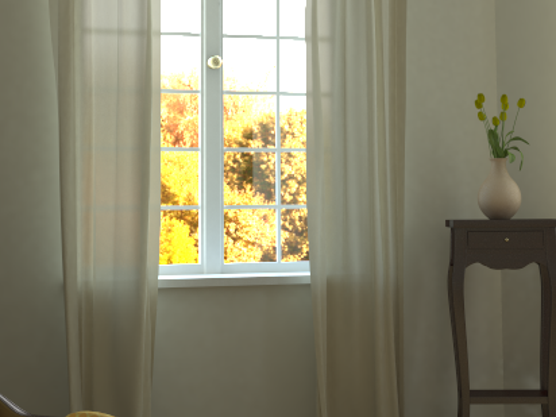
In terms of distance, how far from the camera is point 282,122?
6140mm

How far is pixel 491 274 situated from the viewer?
6.11 m

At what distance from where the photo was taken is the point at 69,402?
17.3 feet

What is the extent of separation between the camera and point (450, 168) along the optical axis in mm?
6047

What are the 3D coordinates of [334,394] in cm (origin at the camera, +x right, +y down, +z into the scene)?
(27, 88, 578)

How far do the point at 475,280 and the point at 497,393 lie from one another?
0.61 metres

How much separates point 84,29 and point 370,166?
1.49 metres

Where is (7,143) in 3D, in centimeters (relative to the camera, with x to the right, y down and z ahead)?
(-122, -30, 545)

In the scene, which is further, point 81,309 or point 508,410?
point 508,410

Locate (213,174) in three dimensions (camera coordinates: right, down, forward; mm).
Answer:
(-319, -171, 6005)

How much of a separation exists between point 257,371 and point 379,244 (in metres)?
0.84

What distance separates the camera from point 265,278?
573 centimetres

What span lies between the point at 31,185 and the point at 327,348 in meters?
1.59

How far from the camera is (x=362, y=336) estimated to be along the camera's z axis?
575cm

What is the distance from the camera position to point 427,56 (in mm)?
6016

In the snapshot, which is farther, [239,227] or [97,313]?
[239,227]

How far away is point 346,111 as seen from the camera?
571cm

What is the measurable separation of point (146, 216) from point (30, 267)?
0.60 metres

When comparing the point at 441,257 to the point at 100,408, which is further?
the point at 441,257

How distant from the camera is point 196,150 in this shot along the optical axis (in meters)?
6.01

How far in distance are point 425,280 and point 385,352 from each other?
0.48 metres
